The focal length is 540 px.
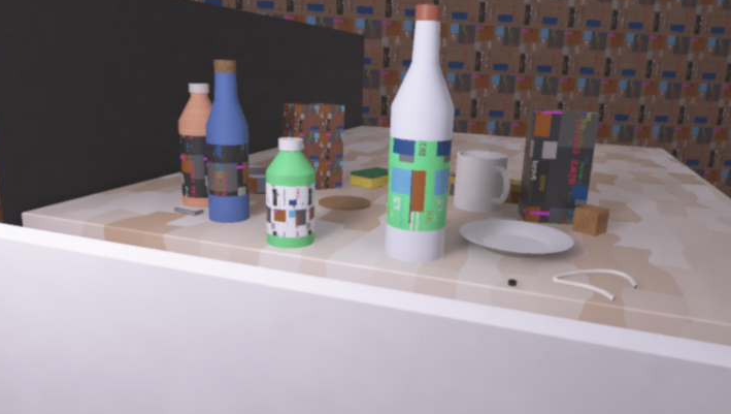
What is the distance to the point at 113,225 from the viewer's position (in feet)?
2.53

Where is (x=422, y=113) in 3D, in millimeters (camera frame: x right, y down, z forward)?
(65, -108, 622)

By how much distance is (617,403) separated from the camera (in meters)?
0.23

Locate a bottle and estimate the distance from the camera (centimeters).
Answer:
[227, 150], 77.7 centimeters

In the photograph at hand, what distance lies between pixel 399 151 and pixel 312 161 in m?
0.40

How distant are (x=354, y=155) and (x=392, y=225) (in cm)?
80.1

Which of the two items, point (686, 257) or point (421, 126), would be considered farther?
point (686, 257)

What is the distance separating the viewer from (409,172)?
642 mm

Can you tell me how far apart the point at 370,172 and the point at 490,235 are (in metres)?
0.37

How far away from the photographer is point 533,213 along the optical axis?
86.2 centimetres

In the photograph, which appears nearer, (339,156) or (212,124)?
(212,124)

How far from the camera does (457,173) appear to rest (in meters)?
0.94

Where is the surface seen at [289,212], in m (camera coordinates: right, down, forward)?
(-0.096, 0.006, 0.690)

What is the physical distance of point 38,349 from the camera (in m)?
0.34

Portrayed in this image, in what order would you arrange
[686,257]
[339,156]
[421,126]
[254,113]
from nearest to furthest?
[421,126] → [686,257] → [339,156] → [254,113]

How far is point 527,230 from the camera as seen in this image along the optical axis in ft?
2.57

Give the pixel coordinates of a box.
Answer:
(319, 138)

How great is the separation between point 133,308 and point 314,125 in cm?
72.8

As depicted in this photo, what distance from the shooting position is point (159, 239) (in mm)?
743
